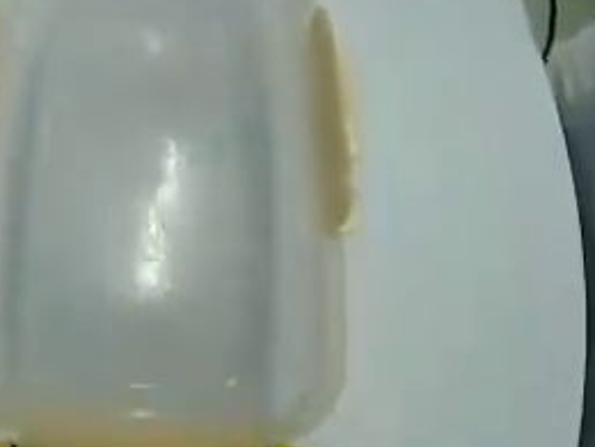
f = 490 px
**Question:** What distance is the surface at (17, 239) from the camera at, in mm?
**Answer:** The camera sees the surface at (17, 239) at a depth of 159 mm.

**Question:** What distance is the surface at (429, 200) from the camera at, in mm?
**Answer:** The camera sees the surface at (429, 200) at a depth of 233 mm.

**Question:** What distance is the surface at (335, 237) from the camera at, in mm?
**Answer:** The camera sees the surface at (335, 237) at a depth of 211 mm.

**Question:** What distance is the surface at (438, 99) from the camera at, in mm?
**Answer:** The camera sees the surface at (438, 99) at a depth of 250 mm.

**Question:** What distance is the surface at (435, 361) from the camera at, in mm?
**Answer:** The camera sees the surface at (435, 361) at a depth of 217 mm.

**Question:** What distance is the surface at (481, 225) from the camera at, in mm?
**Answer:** The camera sees the surface at (481, 225) at a depth of 241 mm.

